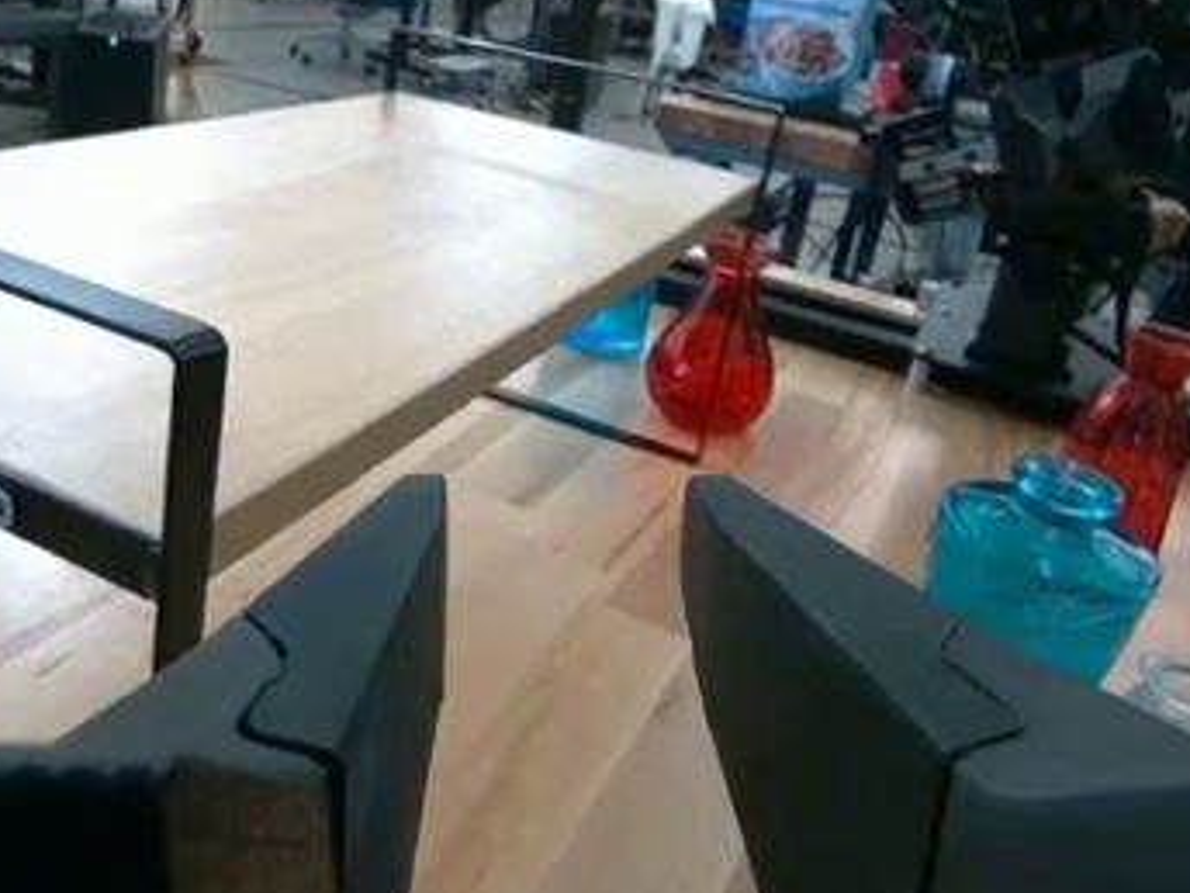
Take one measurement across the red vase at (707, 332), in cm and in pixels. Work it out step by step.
Physical span ≈ 5.4 cm
Endpoints: (665, 332), (766, 332)
Apparent span = 766 − 665 = 101 px
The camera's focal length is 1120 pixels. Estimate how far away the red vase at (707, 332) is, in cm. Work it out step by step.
Distance from the camera = focal length × physical span ÷ apparent span = 1120 × 5.4 ÷ 101 = 59.9 cm
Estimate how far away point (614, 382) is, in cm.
65.0
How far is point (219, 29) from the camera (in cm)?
396.6
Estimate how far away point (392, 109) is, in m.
0.556
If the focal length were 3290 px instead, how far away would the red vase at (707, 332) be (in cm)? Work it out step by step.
Distance from the camera = focal length × physical span ÷ apparent span = 3290 × 5.4 ÷ 101 = 175.9 cm
